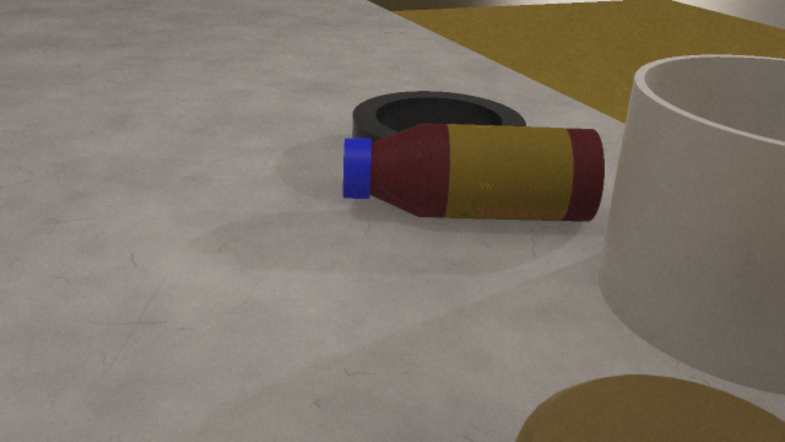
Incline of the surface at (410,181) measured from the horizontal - 82°
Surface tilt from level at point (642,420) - 0°
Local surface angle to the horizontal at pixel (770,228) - 89°
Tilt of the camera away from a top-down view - 63°
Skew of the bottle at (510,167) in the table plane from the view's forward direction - 87°
